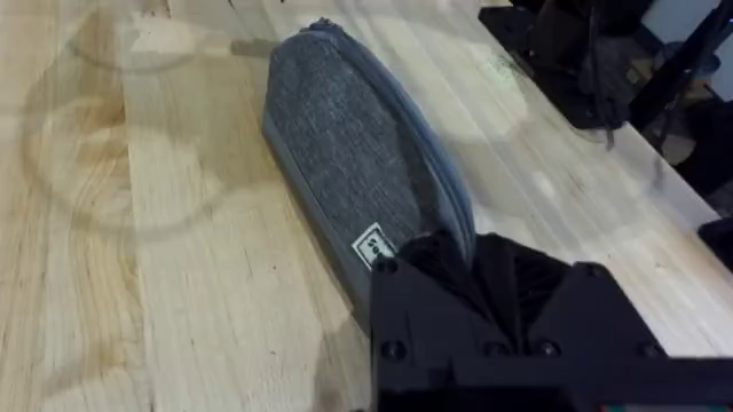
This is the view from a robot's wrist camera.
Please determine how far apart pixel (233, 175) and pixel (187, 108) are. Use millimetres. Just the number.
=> 78
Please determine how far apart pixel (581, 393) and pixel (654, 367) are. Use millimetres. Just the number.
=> 21
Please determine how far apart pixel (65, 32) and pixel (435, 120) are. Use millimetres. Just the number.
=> 326
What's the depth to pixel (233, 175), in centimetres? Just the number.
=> 29.5
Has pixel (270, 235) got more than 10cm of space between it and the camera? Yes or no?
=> Yes.
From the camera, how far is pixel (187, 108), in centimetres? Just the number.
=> 32.6
